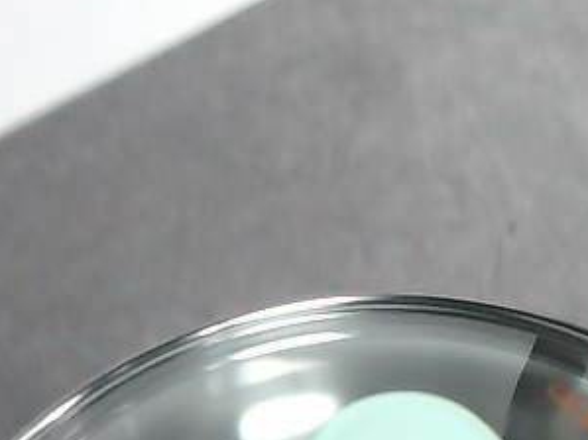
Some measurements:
Query: please estimate depth for the spot at x=577, y=417
Result: 17.6 centimeters
Query: How far does the spot at x=256, y=91 lie from the point of view of this shot?
Result: 59.0 centimeters
Query: Is the spot at x=545, y=191 nearer than 30 centimeters to the camera or not? (Y/N)
Result: N
Query: Measured from the camera, is the spot at x=360, y=122 farther than the spot at x=142, y=323? (Y/N)
Result: Y
Query: Which of the spot at x=411, y=283 or the spot at x=541, y=69 is the shorter distance from the camera?
Result: the spot at x=411, y=283
